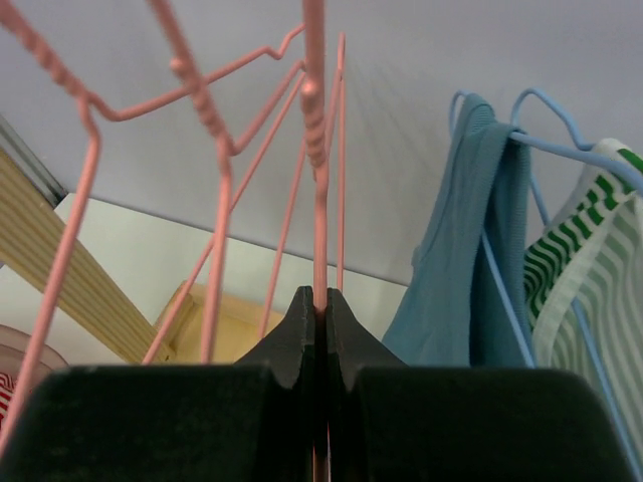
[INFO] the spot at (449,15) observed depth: 11.8 inches
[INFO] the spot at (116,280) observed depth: 25.0 inches
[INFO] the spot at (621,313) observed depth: 7.6 inches
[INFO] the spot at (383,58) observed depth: 13.5 inches
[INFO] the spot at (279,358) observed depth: 3.2 inches
